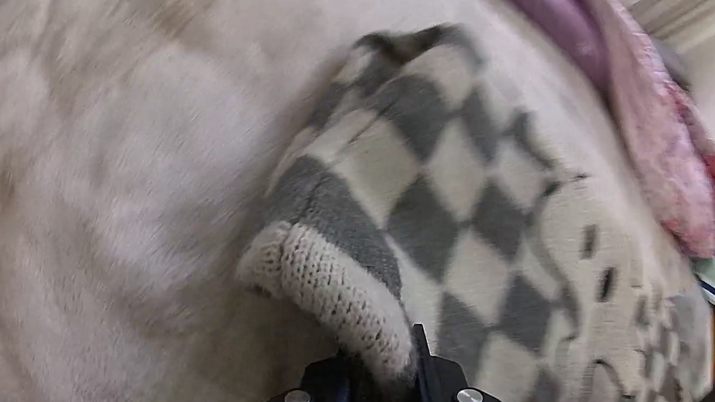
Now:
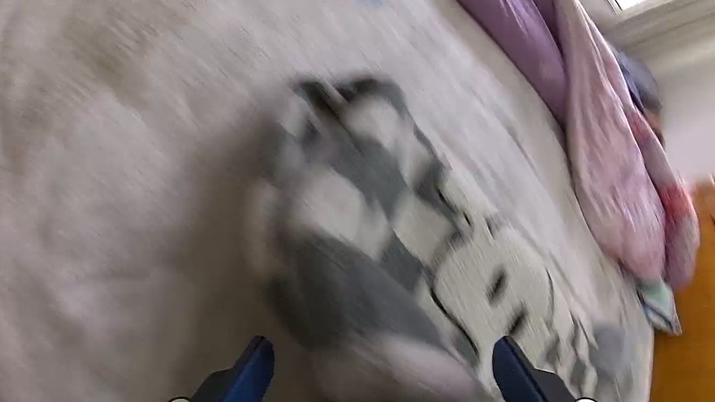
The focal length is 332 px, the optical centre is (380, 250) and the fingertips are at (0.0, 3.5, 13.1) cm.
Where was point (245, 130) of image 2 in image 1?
[312, 76]
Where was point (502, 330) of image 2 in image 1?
[596, 290]
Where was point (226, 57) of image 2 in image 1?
[290, 14]
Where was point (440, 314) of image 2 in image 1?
[540, 267]
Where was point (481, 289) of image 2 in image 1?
[575, 246]
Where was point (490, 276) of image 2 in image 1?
[581, 234]
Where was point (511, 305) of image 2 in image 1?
[602, 265]
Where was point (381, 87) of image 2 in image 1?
[455, 37]
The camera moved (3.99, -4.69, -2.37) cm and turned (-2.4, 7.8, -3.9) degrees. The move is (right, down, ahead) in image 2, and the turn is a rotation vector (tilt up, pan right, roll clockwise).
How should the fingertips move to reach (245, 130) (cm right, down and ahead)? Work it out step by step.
Same point in image 1: (312, 76)
Lens distortion: too large to triangulate
Depth: about 22.4 cm
Right of the camera: about -10.2 cm
Down from the camera: about -9.1 cm
From the fingertips = (right, down, depth) - fingertips = (-10.2, -9.1, 22.4) - (0.0, 3.5, 13.1) = (-10.2, -12.6, 9.3) cm
Between the fingers? no
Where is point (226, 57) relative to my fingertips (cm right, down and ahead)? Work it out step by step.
Same point in image 1: (290, 14)
Lens distortion: too large to triangulate
Depth: about 21.9 cm
Right of the camera: about -12.8 cm
Down from the camera: about -16.0 cm
From the fingertips = (right, down, depth) - fingertips = (-12.8, -16.0, 21.9) - (0.0, 3.5, 13.1) = (-12.8, -19.5, 8.8) cm
Between the fingers? no
